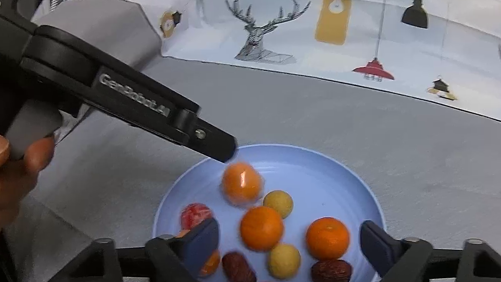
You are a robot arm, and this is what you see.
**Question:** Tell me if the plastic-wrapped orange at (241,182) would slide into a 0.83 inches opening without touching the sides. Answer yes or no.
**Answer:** no

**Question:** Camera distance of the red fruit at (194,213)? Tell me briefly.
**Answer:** Roughly 9.3 inches from the viewpoint.

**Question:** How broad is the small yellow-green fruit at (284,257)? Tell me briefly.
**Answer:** 1.0 inches or so.

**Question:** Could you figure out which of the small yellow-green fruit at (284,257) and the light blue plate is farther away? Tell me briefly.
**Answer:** That would be the light blue plate.

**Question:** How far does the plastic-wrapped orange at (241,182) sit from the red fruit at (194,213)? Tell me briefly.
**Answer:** Best guess: 2.1 inches.

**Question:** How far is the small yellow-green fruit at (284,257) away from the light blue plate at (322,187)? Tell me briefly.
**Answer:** 4.0 inches or so.

